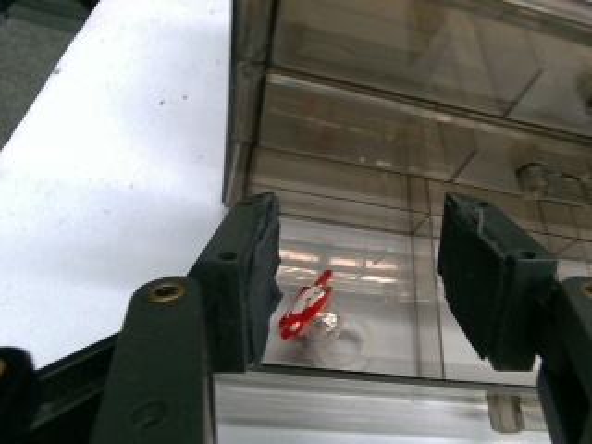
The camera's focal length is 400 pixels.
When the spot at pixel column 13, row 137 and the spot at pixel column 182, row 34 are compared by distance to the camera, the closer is the spot at pixel column 13, row 137.
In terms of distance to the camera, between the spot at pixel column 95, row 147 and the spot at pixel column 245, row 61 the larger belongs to the spot at pixel column 95, row 147.
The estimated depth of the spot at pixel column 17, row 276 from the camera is 14.3 centimeters.
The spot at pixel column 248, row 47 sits 10.6 centimeters from the camera.
